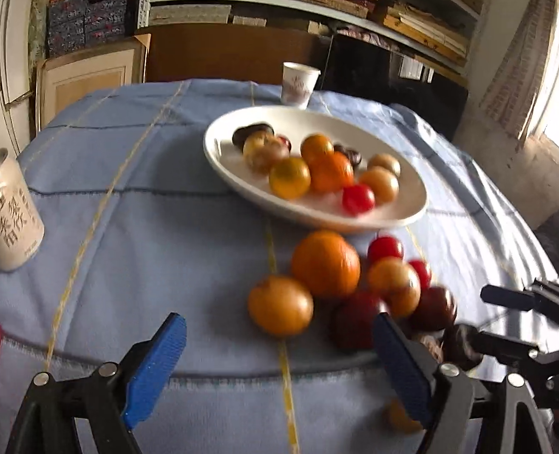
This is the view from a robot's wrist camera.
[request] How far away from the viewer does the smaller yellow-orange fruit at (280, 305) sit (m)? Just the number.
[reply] 0.143
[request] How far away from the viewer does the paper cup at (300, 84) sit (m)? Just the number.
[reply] 0.440
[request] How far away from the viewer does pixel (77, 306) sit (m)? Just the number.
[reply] 0.135
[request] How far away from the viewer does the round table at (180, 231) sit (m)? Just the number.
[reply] 0.202
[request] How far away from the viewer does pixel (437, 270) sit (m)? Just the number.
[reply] 0.228
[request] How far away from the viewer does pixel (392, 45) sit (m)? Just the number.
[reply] 1.175
